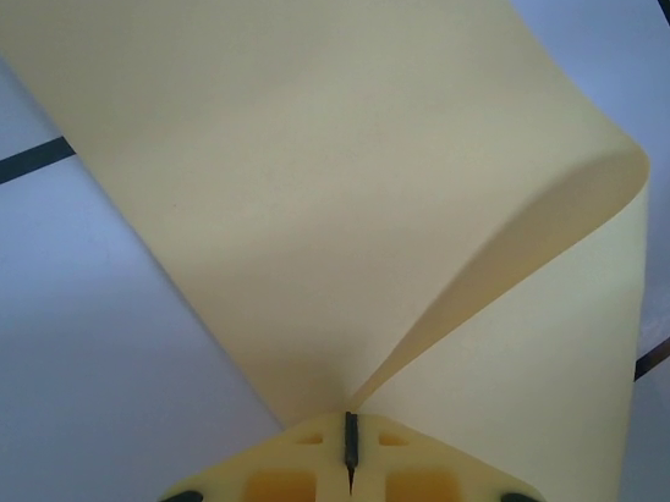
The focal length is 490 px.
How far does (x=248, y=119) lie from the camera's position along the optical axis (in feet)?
0.33

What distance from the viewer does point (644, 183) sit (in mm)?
120

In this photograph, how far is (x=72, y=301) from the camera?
0.09 meters

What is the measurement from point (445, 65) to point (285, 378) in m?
0.08

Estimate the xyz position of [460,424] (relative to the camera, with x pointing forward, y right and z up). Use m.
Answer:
(0.101, 0.027, -0.037)

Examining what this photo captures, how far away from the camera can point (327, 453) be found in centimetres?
7.5

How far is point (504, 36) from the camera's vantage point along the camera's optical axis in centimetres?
11.5

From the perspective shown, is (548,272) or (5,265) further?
(548,272)

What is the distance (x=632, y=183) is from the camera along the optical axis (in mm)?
119

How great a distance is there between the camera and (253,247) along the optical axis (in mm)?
96

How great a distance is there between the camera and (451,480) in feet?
0.22

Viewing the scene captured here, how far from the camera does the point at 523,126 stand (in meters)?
0.11

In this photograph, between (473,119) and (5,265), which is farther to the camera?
(473,119)

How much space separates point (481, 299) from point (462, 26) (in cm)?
6.4

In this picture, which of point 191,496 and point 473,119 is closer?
point 191,496

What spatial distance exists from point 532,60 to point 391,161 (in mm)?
46

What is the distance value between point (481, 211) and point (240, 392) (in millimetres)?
64

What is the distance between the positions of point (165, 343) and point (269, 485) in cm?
3.5

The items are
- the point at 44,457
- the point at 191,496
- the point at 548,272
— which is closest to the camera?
the point at 191,496

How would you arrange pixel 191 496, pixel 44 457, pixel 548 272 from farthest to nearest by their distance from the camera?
pixel 548 272 > pixel 44 457 > pixel 191 496

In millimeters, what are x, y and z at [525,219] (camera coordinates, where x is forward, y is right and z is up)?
(110, 43, 7)

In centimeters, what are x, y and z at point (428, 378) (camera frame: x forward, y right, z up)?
(10.0, 1.9, -2.6)
